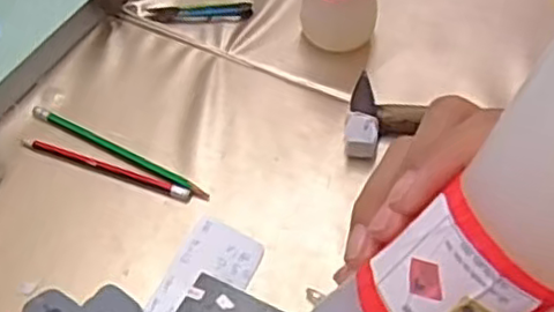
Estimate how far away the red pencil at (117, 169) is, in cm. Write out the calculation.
Edge pixels: (26, 141), (190, 196)
Physical span across the line of sight ≈ 13.2 cm
Apparent span = √((190 - 26)² + (196 - 141)²) = 173 px
Focal length ≈ 750 px
Depth = focal length × physical span / apparent span = 750 × 13.2 / 173 = 57.2 cm
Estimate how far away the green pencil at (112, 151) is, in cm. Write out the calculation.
Edge pixels: (33, 109), (208, 196)
Physical span across the line of sight ≈ 15.2 cm
Apparent span = √((208 - 33)² + (196 - 109)²) = 195 px
Depth = focal length × physical span / apparent span = 750 × 15.2 / 195 = 58.5 cm
